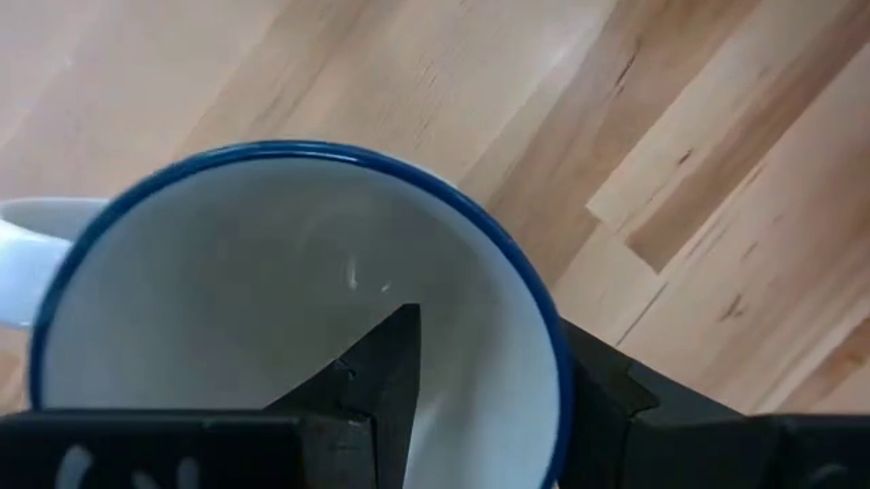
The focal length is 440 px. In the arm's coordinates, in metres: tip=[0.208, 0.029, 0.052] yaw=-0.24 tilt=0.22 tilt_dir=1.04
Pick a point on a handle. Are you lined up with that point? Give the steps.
Handle: at (44, 223)
Where the gripper would land: (453, 274)
Gap right in the image ≈ -0.151 m
Gap up in the image ≈ 0.022 m
Image right, in the arm's axes = (cos(yaw), sin(yaw)) = (cos(-0.24), sin(-0.24)) = (0.971, -0.238)
Image up, in the arm's axes = (-sin(yaw), cos(yaw)) = (0.238, 0.971)
Move = gap right × image right + gap up × image up = -0.151 × (0.971, -0.238) + 0.022 × (0.238, 0.971) = (-0.141, 0.057) m
Goal = tip + move = (0.208, 0.029) + (-0.141, 0.057) = (0.067, 0.086) m
Distance to move = √((-0.141)² + 0.057²) = 0.152 m
Lined up (within 0.02 m)? 0.152 ≥ 0.02, so no
